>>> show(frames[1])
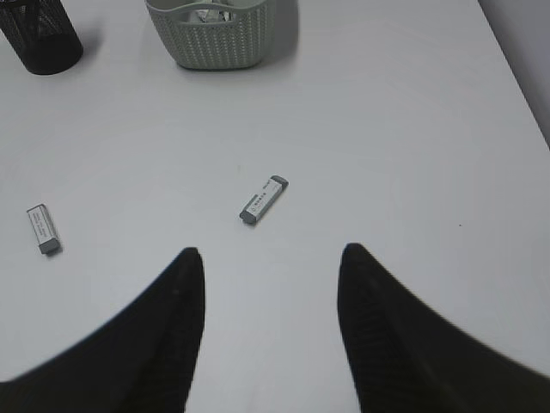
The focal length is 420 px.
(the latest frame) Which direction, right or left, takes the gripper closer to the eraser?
left
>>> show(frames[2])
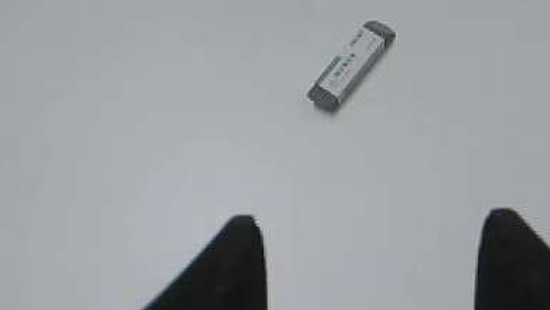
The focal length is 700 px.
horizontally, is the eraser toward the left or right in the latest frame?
right
